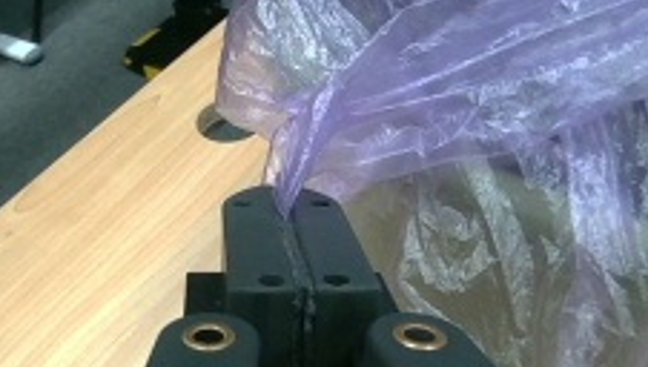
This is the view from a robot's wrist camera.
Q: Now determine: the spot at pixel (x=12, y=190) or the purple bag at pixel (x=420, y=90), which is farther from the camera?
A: the spot at pixel (x=12, y=190)
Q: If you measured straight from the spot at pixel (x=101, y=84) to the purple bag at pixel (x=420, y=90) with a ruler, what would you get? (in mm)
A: approximately 1603 millimeters
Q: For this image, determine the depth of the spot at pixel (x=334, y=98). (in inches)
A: approximately 5.2 inches
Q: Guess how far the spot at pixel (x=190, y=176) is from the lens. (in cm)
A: approximately 39.9 centimeters
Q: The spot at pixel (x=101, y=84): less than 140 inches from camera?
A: yep
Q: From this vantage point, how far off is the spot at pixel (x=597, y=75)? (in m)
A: approximately 0.148 meters
